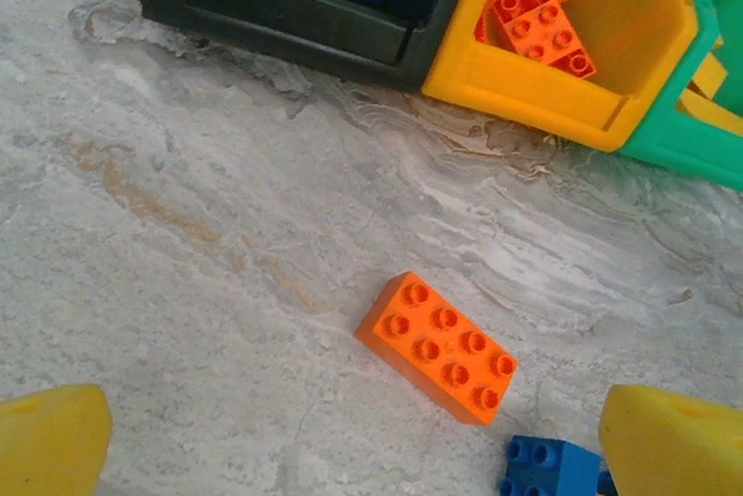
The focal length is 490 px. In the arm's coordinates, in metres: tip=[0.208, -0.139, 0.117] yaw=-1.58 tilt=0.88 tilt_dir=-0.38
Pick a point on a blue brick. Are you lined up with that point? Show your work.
Blue brick: pixel (549, 487)
Spot straight below the gripper: (245, 412)
Error right in the image ~ 0.115 m
Error up in the image ~ -0.029 m
Image right, in the arm's axes = (cos(yaw), sin(yaw)) = (cos(-1.58), sin(-1.58)) = (-0.009, -1.000)
Image up, in the arm's axes = (-sin(yaw), cos(yaw)) = (1.000, -0.009)
Move = error right * image right + error up * image up = 0.115 * (-0.009, -1.000) + (-0.029) * (1.000, -0.009) = (-0.030, -0.115) m
Target = tip + move = (0.208, -0.139) + (-0.030, -0.115) = (0.178, -0.254) m
Distance to move = sqrt((-0.030)**2 + (-0.115)**2) = 0.119 m
Lined up (within 0.02 m)? 0.119 >= 0.02, so no
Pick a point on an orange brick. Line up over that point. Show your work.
Orange brick: pixel (412, 327)
Spot straight below the gripper: (245, 412)
Error right in the image ~ 0.058 m
Error up in the image ~ 0.031 m
Image right, in the arm's axes = (cos(yaw), sin(yaw)) = (cos(-1.58), sin(-1.58)) = (-0.009, -1.000)
Image up, in the arm's axes = (-sin(yaw), cos(yaw)) = (1.000, -0.009)
Move = error right * image right + error up * image up = 0.058 * (-0.009, -1.000) + 0.031 * (1.000, -0.009) = (0.030, -0.058) m
Target = tip + move = (0.208, -0.139) + (0.030, -0.058) = (0.238, -0.197) m
Distance to move = sqrt(0.030**2 + (-0.058)**2) = 0.065 m
Lined up before moving (within 0.02 m)? 0.065 >= 0.02, so no
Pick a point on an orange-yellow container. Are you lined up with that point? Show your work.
Orange-yellow container: pixel (630, 6)
Spot straight below the gripper: (245, 412)
Error right in the image ~ 0.177 m
Error up in the image ~ 0.200 m
Image right, in the arm's axes = (cos(yaw), sin(yaw)) = (cos(-1.58), sin(-1.58)) = (-0.009, -1.000)
Image up, in the arm's axes = (-sin(yaw), cos(yaw)) = (1.000, -0.009)
Move = error right * image right + error up * image up = 0.177 * (-0.009, -1.000) + 0.200 * (1.000, -0.009) = (0.198, -0.179) m
Target = tip + move = (0.208, -0.139) + (0.198, -0.179) = (0.406, -0.318) m
Distance to move = sqrt(0.198**2 + (-0.179)**2) = 0.267 m
Lined up (within 0.02 m)? 0.267 >= 0.02, so no
